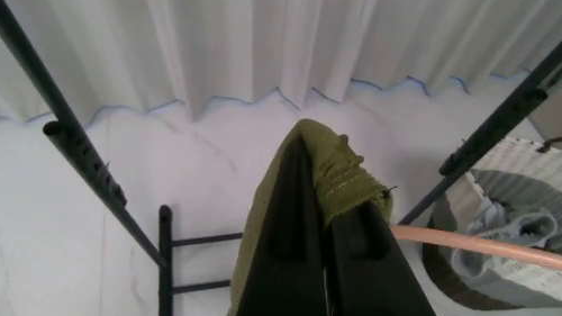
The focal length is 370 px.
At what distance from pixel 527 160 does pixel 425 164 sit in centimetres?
45.6

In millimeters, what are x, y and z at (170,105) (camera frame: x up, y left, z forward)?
(205, 428, 1413)

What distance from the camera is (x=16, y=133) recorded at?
1.29m

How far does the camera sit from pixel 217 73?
1316 mm

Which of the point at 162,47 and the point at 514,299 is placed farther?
the point at 162,47

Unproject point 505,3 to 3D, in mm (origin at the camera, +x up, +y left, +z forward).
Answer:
(534, -778, 1240)

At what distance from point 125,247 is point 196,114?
53.1cm

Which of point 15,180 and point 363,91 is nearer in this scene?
point 15,180

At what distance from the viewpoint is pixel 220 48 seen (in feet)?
4.02

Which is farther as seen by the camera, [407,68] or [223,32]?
[407,68]

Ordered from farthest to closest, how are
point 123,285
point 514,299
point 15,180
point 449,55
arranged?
point 449,55
point 15,180
point 123,285
point 514,299

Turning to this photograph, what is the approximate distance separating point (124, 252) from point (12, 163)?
522 mm

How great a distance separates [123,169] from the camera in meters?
1.26

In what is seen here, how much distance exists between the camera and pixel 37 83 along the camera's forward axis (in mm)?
429

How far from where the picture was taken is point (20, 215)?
3.772 ft

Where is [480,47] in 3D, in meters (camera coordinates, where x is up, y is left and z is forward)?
(0.437, -0.793, 1.426)

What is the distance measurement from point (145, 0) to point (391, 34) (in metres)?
0.84

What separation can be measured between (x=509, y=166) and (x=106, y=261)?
3.944 feet

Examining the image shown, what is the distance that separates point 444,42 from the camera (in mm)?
1382

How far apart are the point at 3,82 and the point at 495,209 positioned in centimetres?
144.5

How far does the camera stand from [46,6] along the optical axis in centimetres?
97.6

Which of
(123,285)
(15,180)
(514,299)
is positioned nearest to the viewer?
(514,299)

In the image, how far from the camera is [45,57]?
41.61 inches
